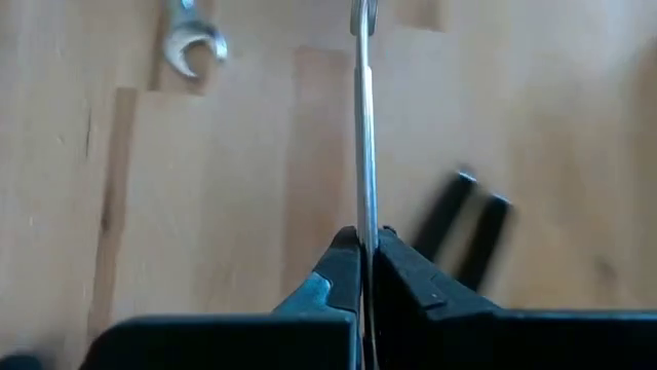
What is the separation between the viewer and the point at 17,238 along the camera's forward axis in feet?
0.497

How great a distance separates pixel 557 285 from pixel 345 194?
144mm

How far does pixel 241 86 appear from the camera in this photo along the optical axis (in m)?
0.176

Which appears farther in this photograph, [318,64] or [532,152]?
[532,152]

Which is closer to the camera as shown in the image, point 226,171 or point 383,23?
point 226,171

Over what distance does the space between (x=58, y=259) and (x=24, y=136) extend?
60 millimetres

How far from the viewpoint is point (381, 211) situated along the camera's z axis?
185 mm

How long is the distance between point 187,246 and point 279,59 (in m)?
0.109

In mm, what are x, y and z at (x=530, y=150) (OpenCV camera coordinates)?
(122, -22, 206)

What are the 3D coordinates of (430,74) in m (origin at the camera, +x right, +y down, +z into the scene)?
(0.057, -0.066, 0.197)

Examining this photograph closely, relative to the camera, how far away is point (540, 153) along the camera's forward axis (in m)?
0.207

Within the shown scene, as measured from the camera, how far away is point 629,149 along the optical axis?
0.722ft

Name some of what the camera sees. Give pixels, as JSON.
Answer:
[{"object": "thin silver wrench", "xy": [361, 122]}]

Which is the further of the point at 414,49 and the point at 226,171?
the point at 414,49

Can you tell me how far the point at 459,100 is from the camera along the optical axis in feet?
0.654

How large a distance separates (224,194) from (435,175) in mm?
118

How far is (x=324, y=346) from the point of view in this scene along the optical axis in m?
0.035

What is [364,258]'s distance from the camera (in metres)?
0.087
